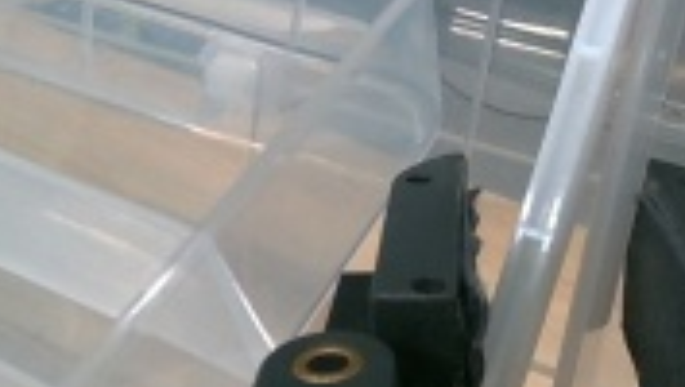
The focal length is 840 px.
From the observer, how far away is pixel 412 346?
0.078 m

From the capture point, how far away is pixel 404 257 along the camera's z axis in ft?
0.277

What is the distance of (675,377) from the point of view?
0.265ft

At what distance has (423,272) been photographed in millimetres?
81

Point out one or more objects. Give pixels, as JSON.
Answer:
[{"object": "clear toolbox", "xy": [48, 183]}]
